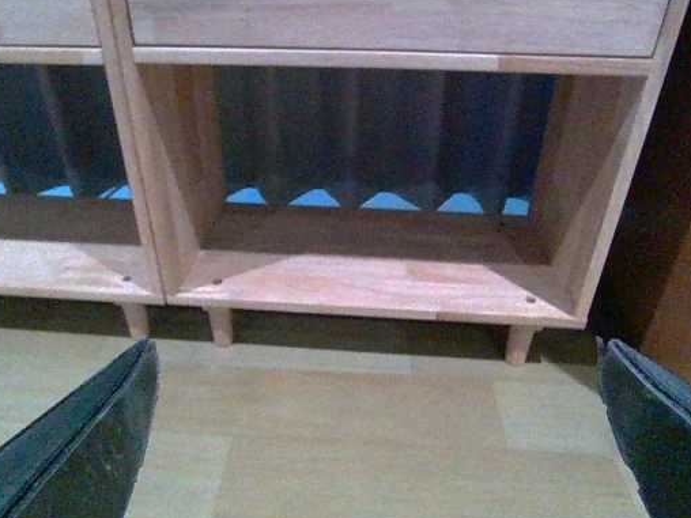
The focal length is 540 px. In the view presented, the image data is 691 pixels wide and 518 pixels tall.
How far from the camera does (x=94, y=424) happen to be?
78 millimetres

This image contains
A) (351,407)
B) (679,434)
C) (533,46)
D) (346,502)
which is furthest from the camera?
(351,407)

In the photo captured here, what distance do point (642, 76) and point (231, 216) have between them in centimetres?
64.1

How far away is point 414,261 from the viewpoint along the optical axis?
86.1cm

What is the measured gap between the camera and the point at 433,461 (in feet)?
2.316

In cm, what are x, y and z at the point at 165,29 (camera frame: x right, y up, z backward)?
(-18.7, 23.9, -54.6)

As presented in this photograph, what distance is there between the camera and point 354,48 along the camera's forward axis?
21.18 inches

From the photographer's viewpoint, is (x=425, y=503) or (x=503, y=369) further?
(x=503, y=369)

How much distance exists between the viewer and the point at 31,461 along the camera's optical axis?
6.9 cm

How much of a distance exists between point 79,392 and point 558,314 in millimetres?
752

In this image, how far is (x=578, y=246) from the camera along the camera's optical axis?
0.737m

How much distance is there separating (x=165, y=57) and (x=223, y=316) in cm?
39.0

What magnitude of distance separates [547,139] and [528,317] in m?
0.293

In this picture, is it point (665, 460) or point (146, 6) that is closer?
point (665, 460)

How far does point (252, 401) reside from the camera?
30.43 inches

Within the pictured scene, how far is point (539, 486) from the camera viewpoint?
2.220 ft

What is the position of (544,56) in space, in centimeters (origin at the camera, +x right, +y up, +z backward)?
(19.8, 20.2, -53.5)

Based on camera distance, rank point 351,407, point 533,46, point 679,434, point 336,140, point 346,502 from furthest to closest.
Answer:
point 336,140, point 351,407, point 346,502, point 533,46, point 679,434

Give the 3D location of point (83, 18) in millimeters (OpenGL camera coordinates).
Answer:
(-274, 252, -545)

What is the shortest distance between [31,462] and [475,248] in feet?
2.793

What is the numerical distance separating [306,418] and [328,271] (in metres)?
0.219

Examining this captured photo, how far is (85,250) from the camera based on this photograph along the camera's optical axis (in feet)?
2.745

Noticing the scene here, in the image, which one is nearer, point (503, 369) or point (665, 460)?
point (665, 460)
